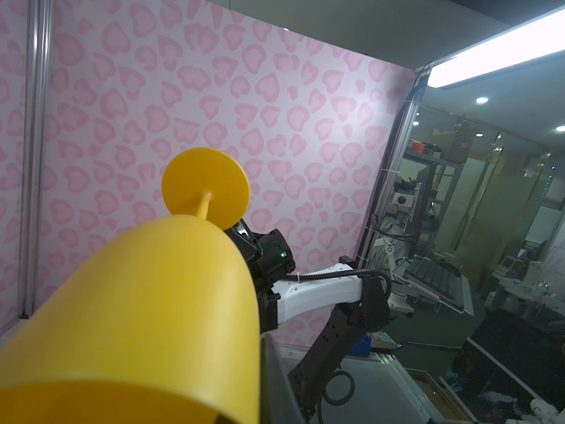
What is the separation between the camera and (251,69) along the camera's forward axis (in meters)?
0.678

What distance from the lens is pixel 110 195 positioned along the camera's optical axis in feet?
2.146

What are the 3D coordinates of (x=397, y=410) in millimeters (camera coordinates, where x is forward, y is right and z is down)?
(756, 342, 559)

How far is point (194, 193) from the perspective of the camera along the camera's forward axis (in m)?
0.177

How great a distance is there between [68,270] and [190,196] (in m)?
0.794

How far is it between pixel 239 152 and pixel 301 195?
0.777ft

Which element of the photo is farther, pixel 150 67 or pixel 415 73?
pixel 415 73

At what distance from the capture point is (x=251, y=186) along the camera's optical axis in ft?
2.454

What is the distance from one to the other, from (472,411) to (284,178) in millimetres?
1558

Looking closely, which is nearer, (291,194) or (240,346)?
(240,346)

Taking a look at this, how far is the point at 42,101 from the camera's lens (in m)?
0.550

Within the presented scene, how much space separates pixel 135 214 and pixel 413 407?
3.378 ft

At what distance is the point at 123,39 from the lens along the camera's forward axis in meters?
0.585

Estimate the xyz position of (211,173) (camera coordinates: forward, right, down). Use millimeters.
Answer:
(177, -56, -28)

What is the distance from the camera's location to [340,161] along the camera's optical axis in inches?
30.89

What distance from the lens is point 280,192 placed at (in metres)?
0.769

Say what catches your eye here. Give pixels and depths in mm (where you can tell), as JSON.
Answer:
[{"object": "keyboard", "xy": [433, 275]}, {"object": "ceiling light strip", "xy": [514, 47], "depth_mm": 502}]
